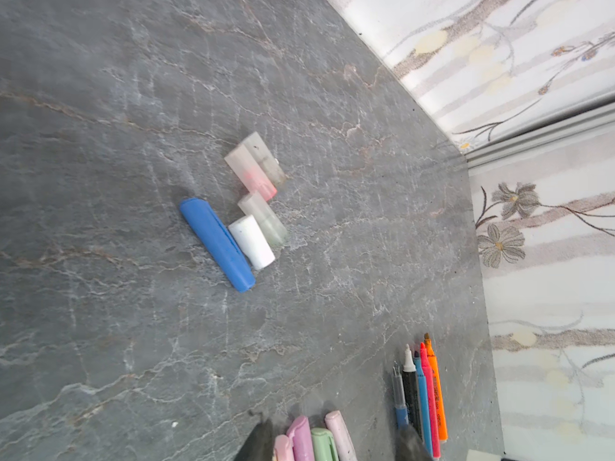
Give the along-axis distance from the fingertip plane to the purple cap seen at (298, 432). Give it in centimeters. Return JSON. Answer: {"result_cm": 7.0}
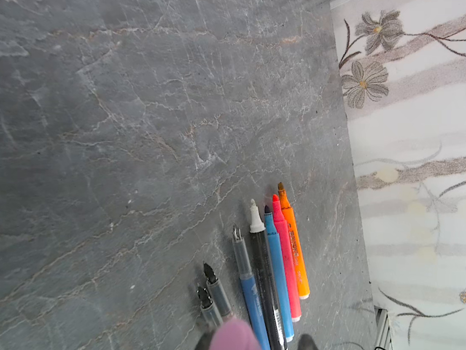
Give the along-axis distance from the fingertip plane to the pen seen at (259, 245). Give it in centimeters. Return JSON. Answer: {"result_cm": 13.0}
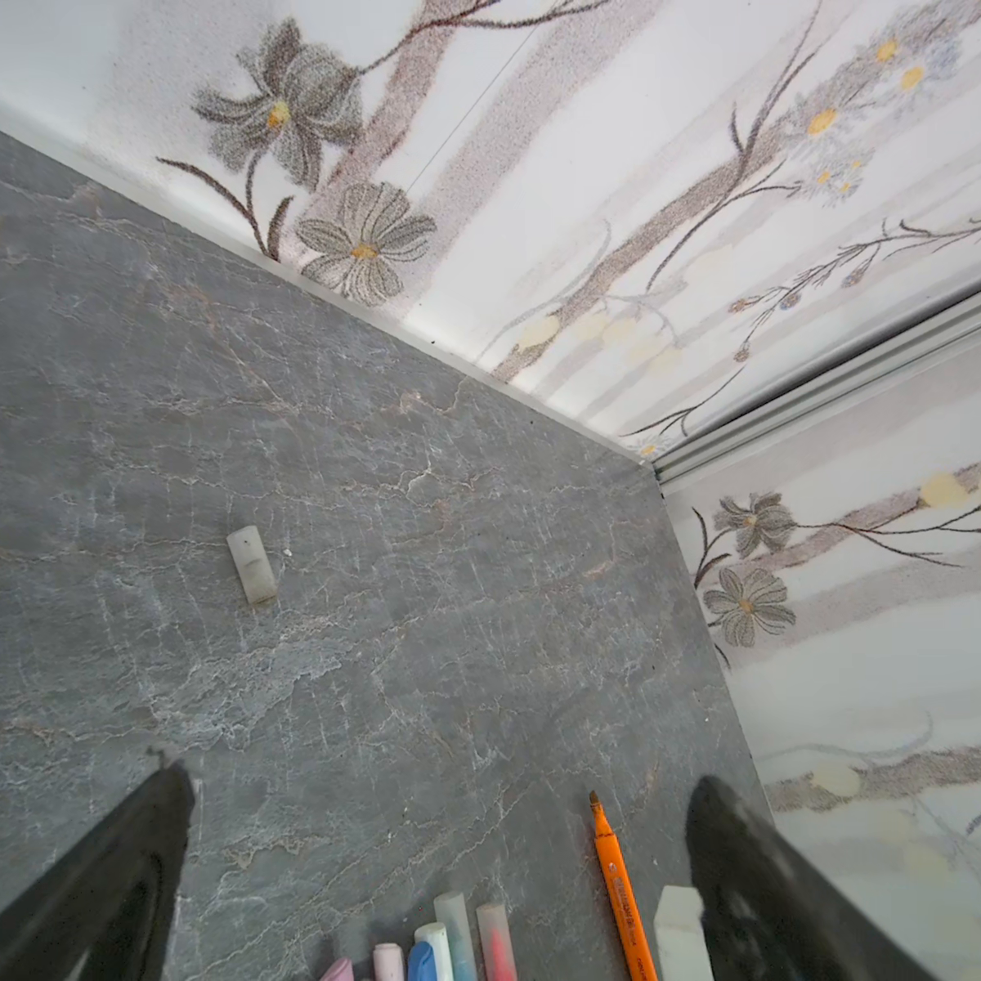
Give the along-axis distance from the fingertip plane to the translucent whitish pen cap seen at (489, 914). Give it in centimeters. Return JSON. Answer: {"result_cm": 10.1}
